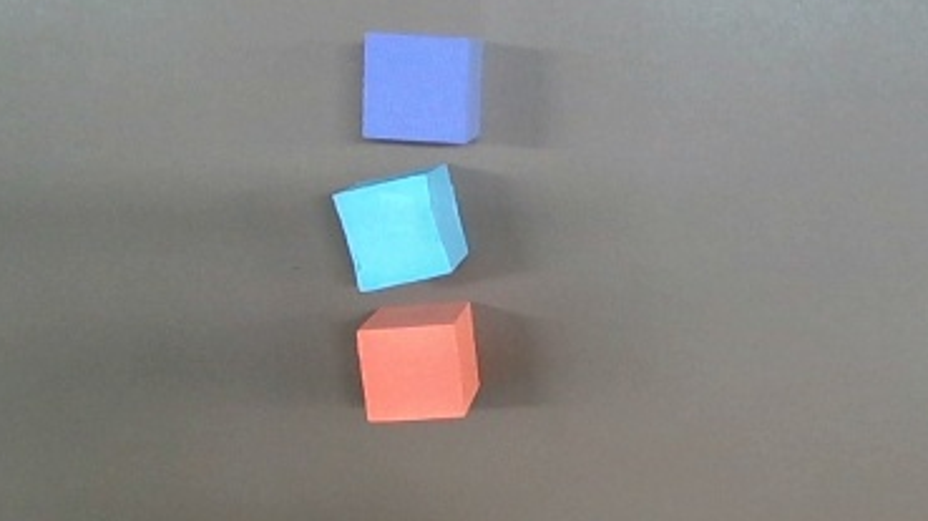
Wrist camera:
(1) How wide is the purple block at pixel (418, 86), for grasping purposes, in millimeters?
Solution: about 67 millimeters
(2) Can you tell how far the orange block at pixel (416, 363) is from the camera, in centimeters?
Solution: about 59.9 centimeters
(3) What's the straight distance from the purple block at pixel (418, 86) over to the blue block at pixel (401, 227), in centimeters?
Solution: about 8.3 centimeters
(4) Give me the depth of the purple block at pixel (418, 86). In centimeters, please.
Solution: about 55.4 centimeters
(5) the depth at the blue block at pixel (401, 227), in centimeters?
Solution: about 57.6 centimeters
